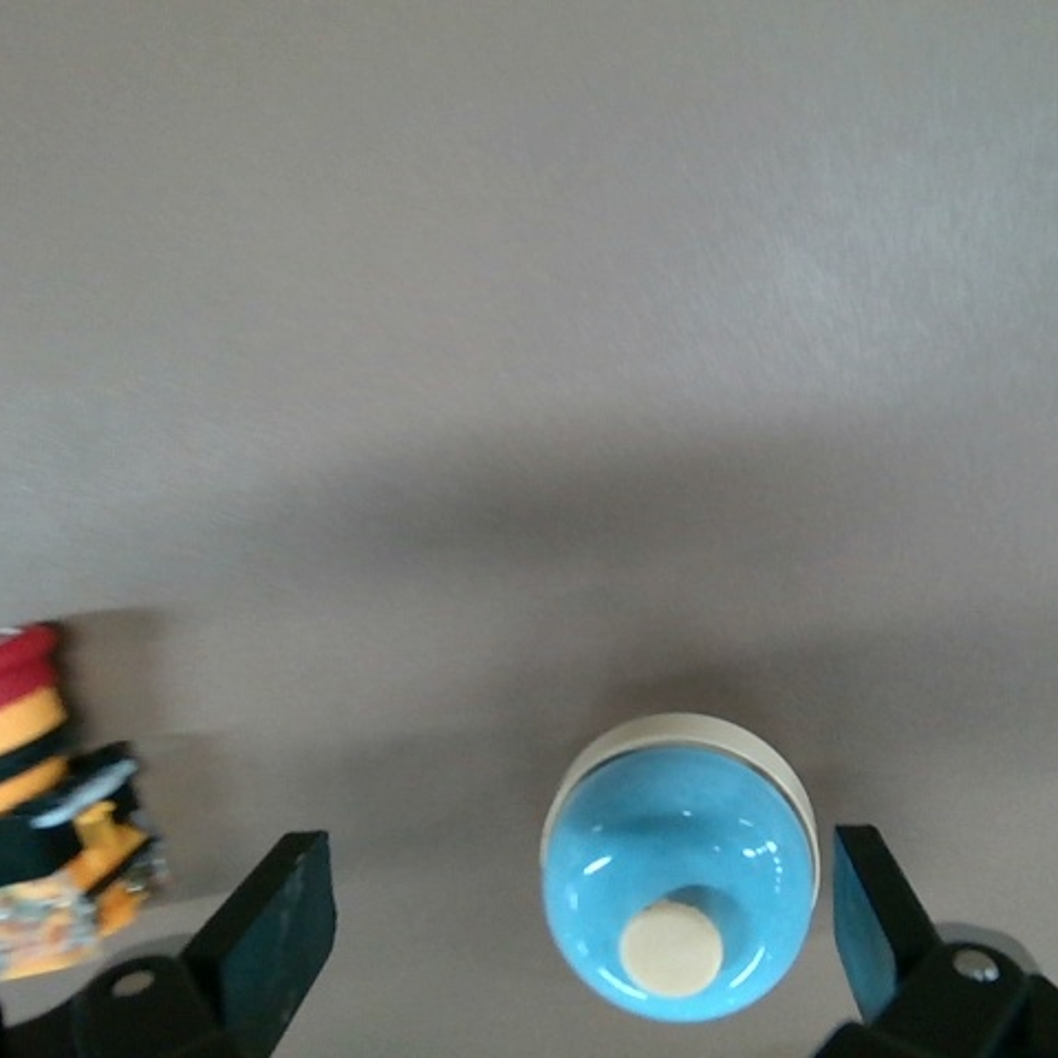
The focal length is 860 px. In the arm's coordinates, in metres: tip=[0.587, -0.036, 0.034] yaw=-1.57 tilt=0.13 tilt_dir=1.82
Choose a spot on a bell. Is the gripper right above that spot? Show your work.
Bell: pixel (682, 880)
Spot straight below the gripper: (592, 809)
Gap right in the image ≈ 0.019 m
Gap up in the image ≈ -0.010 m
Image right, in the arm's axes = (cos(yaw), sin(yaw)) = (cos(-1.57), sin(-1.57)) = (0.001, -1.000)
Image up, in the arm's axes = (-sin(yaw), cos(yaw)) = (1.000, 0.001)
Move = gap right × image right + gap up × image up = 0.019 × (0.001, -1.000) + (-0.010) × (1.000, 0.001) = (-0.010, -0.019) m
New position = tip + move = (0.587, -0.036) + (-0.010, -0.019) = (0.577, -0.055) m
Length of the move = √((-0.010)² + (-0.019)²) = 0.021 m
Lined up (within 0.02 m)? 0.021 ≥ 0.02, so no
